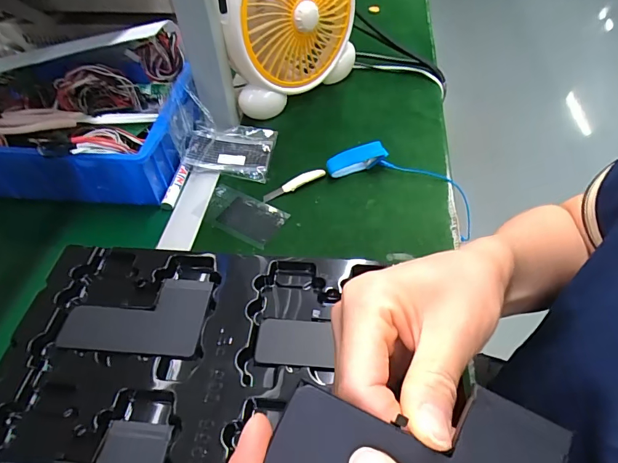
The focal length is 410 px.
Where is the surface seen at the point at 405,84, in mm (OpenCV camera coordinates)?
(155, -236, 658)

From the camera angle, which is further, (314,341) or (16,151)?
(16,151)

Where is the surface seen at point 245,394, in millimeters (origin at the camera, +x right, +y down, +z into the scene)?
(-38, 97, 242)

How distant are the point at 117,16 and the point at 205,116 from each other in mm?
209

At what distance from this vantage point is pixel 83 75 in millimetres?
505

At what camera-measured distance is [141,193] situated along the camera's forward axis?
49.1 cm

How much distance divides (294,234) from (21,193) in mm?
344

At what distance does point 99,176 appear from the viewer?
18.66 inches

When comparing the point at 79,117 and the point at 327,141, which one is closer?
the point at 79,117

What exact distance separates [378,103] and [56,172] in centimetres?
44.4

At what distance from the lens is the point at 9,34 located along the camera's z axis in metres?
0.622

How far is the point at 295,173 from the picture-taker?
1.734ft

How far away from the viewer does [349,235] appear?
46.7cm

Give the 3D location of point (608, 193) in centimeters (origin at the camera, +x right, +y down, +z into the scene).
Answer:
(22.6, -2.9, 30.8)

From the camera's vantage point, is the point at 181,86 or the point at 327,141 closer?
the point at 181,86

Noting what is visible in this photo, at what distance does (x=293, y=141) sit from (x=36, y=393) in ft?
1.350

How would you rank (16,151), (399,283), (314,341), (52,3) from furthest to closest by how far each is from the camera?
(52,3), (16,151), (314,341), (399,283)

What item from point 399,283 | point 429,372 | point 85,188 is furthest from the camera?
point 85,188

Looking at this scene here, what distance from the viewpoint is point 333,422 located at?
145 millimetres

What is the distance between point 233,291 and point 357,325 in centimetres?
14.1

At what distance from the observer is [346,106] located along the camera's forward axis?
62.0cm

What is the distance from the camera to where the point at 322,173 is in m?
0.522

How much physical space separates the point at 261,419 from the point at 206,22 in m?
0.468
